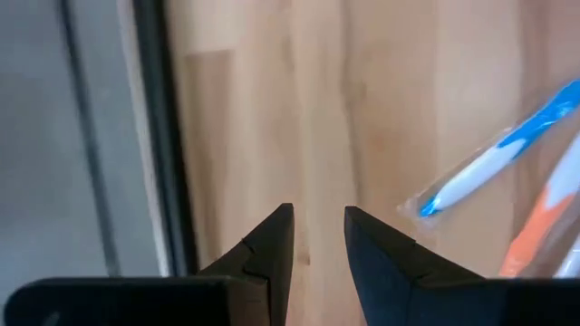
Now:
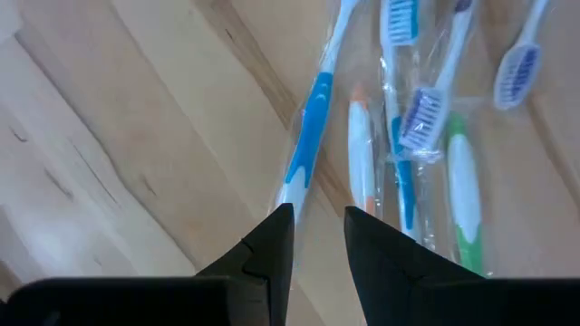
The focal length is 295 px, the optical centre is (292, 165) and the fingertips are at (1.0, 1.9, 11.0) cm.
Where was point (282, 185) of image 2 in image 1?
[489, 148]
